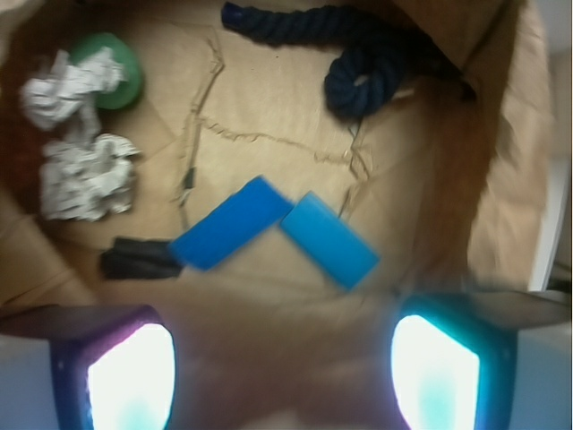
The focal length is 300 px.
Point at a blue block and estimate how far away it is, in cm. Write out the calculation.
Pixel: (313, 226)
Endpoints: (294, 208), (365, 275)
Apparent size = √((365 - 294)² + (275 - 208)²) = 98 px
Real size ≈ 6.1 cm
Depth = focal length · real size / apparent size = 300 · 6.1 / 98 = 18.7 cm
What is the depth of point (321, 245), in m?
0.186
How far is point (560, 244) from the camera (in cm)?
20.9
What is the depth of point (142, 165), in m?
0.185
